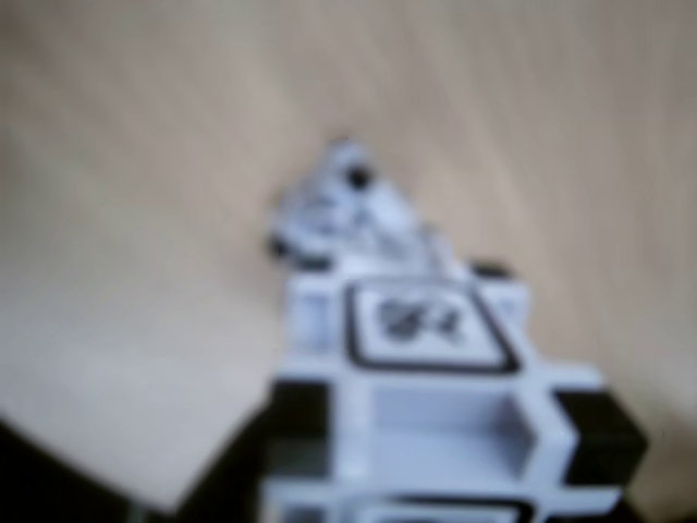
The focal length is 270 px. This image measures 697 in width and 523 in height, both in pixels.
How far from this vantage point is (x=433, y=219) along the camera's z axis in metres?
0.169

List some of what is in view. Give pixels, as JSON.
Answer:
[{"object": "held cube", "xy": [436, 404]}]
